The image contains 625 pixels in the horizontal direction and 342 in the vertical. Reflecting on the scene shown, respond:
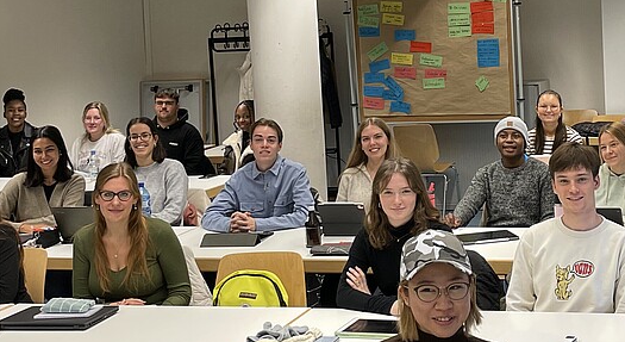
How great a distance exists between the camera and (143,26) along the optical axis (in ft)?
45.4

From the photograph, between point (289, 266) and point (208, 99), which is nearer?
point (289, 266)

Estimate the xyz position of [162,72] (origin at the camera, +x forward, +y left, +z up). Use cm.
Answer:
(1389, 171, 113)

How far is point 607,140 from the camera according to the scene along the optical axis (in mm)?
6410

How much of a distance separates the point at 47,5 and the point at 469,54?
4.24 m

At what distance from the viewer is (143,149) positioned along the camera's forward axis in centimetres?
759

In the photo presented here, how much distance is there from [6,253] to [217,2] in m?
8.37

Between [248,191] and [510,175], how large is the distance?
5.33ft

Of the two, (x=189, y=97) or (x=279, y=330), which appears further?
(x=189, y=97)

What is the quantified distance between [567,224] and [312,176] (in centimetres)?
433

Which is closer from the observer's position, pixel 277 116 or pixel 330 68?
pixel 277 116

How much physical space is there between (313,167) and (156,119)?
3.05 meters

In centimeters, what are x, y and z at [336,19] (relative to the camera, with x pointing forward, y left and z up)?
(1310, -27, 167)

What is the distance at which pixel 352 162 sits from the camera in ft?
24.0

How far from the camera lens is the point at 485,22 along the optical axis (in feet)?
36.7

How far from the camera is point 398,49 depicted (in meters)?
11.6

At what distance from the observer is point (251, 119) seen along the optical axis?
10.7 meters

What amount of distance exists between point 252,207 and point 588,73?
6030 millimetres

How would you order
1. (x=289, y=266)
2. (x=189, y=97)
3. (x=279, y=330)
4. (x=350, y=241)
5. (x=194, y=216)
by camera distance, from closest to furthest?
(x=279, y=330), (x=289, y=266), (x=350, y=241), (x=194, y=216), (x=189, y=97)

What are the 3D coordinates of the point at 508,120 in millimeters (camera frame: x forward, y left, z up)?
(6671, -1128, 290)

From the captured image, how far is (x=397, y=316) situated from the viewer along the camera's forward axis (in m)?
4.38

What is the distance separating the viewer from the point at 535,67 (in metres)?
12.4

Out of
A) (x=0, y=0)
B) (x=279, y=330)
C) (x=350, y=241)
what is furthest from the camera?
(x=0, y=0)
